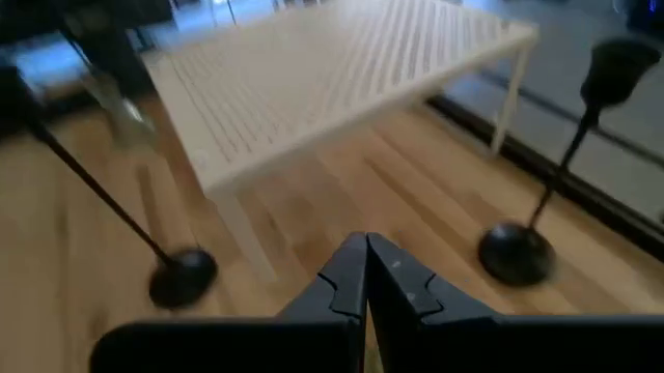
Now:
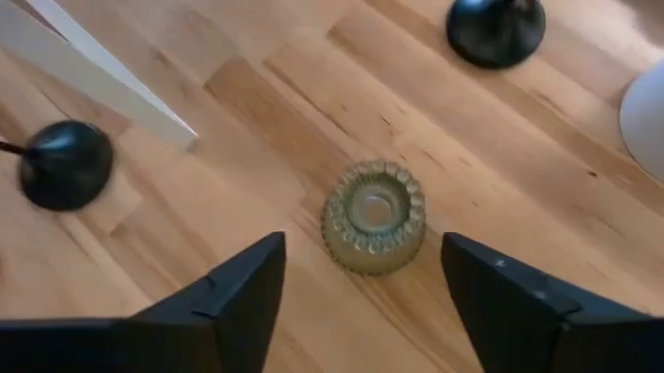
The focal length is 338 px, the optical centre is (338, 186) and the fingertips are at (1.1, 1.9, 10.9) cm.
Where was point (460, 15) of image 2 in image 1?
[489, 243]
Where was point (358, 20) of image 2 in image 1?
[414, 231]
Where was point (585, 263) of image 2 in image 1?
out of view
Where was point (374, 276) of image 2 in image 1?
out of view
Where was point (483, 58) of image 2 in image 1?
[505, 277]
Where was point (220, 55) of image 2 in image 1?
[311, 231]
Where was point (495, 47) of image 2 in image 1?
[514, 270]
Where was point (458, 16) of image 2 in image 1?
[487, 243]
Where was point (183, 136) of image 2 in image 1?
[267, 276]
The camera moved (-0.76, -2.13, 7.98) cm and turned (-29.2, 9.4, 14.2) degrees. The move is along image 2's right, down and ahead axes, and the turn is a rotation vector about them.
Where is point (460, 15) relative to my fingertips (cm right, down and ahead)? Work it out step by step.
Match in image 1: (489, 243)
Lens distortion: small
Corrected for the turn = (489, 243) rotated by (29.2, -9.4, -14.2) degrees = (422, 35)
Shift in x = 422 - 460 = -38 px
Pixels from centre = 422 - 338 = 84 px
Depth = (focal length × move right - pixels from centre × move ahead) / shift = (338 × (-0.76) - 84 × 7.98) / (-38) = (-256.88 - 670.32) / (-38) = -927.2 / (-38) = 24.4 cm
Right of the camera ≈ 8.9 cm
Down from the camera ≈ -12.5 cm
From the fingertips = (right, down, depth) - fingertips = (8.9, -12.5, 24.4) - (1.1, 1.9, 10.9) = (7.8, -14.4, 13.5) cm
Between the fingers? no
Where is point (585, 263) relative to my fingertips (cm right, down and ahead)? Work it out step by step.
Match in image 1: out of view, so can't triangulate
Depth ≈ 21.0 cm
Right of the camera ≈ 15.6 cm
Down from the camera ≈ 4.9 cm
From the fingertips = (right, down, depth) - fingertips = (15.6, 4.9, 21.0) - (1.1, 1.9, 10.9) = (14.5, 3.0, 10.1) cm
Between the fingers? no
